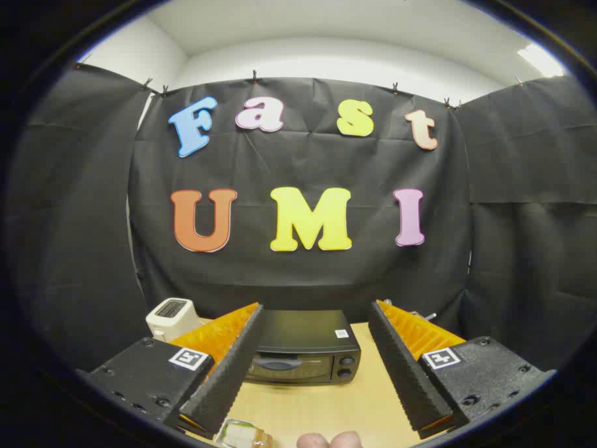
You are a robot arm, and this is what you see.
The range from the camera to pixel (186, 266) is 32.8 inches.
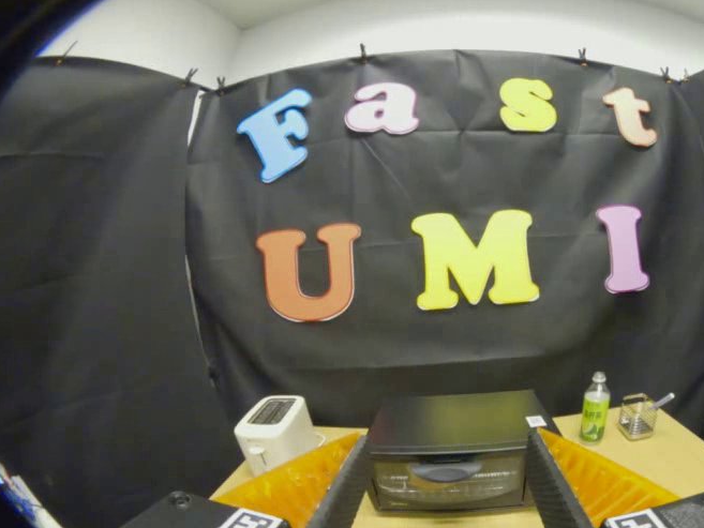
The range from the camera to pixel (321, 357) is 39.3 inches.
